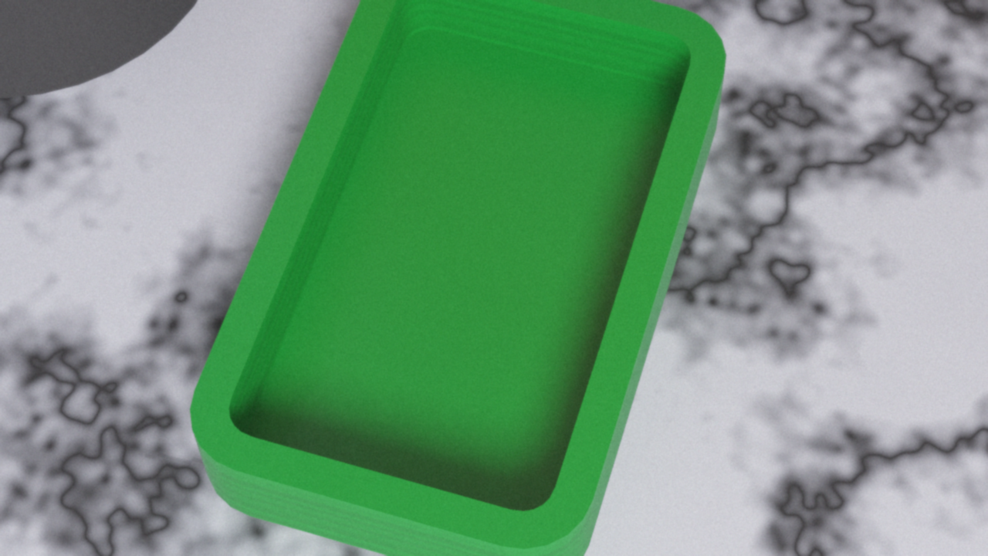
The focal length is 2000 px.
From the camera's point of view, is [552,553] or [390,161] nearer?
[552,553]

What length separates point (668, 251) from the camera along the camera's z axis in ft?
1.21

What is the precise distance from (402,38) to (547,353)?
78 millimetres

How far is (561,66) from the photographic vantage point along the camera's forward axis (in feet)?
1.35

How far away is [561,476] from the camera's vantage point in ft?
1.14

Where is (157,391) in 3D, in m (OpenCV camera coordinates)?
(-0.064, 0.022, 0.379)

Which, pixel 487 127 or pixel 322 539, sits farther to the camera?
pixel 487 127

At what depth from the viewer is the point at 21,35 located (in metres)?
0.40

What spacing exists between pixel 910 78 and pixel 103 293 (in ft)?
0.56

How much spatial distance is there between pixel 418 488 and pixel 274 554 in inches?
1.34

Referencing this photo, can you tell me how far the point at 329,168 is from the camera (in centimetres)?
38.1

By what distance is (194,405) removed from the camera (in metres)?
0.35

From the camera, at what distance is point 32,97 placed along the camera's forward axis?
16.27 inches

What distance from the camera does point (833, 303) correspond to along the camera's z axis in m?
0.39

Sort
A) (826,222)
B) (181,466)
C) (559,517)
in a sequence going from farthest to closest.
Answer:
1. (826,222)
2. (181,466)
3. (559,517)

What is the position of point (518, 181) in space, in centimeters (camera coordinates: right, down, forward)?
(0.5, -1.9, 39.8)

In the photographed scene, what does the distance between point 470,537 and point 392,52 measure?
113mm

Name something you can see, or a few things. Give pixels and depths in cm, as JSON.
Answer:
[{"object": "tray", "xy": [463, 276], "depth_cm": 38.7}]
